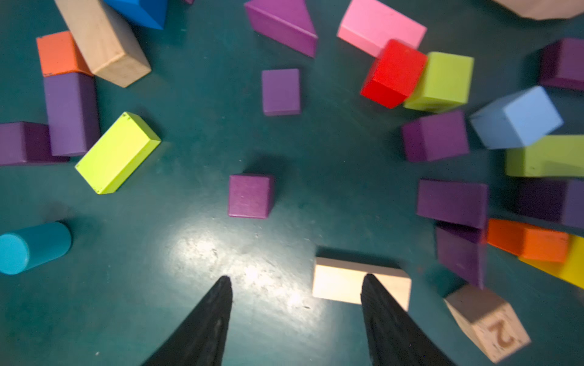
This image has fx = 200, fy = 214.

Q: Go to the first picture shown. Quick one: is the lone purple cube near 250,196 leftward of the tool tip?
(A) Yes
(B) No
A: (A)
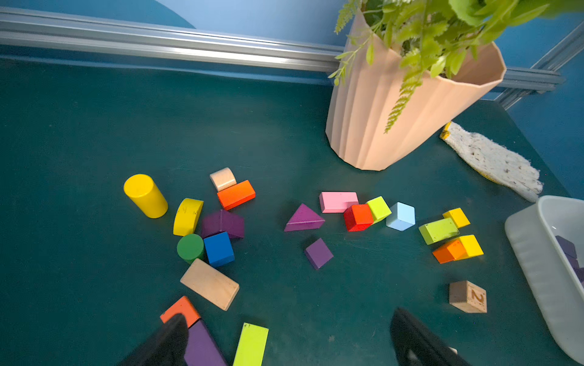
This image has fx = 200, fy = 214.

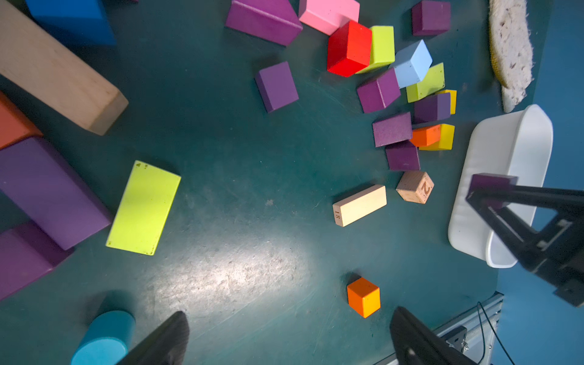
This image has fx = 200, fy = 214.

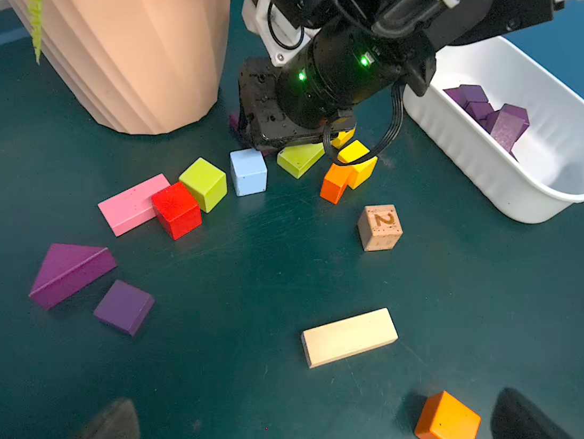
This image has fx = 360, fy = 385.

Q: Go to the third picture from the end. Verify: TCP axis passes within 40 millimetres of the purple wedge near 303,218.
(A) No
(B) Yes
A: (A)
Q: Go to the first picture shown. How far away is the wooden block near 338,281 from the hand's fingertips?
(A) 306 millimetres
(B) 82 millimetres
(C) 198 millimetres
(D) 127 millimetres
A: (B)
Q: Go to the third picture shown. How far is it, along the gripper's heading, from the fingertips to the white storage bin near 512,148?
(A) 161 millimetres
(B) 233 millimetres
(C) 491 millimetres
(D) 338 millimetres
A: (B)
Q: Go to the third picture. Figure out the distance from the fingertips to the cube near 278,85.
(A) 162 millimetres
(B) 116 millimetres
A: (A)
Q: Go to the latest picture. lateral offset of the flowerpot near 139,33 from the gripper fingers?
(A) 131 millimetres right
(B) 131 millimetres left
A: (B)
